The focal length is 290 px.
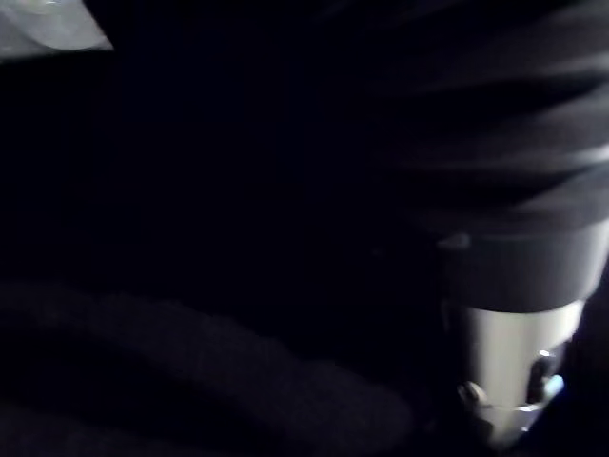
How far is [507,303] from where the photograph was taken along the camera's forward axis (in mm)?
74

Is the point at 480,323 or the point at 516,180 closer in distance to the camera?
the point at 516,180

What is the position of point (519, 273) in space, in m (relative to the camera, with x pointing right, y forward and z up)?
(0.049, 0.069, -0.009)

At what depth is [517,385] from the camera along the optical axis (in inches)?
3.44

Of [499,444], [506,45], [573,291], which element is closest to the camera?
[506,45]

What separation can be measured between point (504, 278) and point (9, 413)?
136 millimetres

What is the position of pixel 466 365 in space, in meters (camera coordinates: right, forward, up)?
(0.049, 0.091, -0.041)

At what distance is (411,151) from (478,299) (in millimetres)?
44

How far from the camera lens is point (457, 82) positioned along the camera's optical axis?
51mm

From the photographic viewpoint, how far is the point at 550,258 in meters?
0.07

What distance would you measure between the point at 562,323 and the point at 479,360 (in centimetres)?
2.4

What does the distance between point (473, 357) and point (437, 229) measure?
0.04 metres

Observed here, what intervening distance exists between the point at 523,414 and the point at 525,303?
0.159 ft

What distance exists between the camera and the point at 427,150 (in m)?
0.06

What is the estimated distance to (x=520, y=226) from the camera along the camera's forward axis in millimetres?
63

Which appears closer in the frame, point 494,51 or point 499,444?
point 494,51

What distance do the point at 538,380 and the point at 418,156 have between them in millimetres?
80

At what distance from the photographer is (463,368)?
9.3 centimetres

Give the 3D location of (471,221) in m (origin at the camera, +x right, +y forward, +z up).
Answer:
(0.038, 0.068, 0.004)

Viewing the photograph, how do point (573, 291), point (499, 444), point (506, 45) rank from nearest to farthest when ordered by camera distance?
point (506, 45)
point (573, 291)
point (499, 444)

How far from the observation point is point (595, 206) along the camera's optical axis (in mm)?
61

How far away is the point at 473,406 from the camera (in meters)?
0.10

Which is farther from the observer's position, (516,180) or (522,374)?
(522,374)
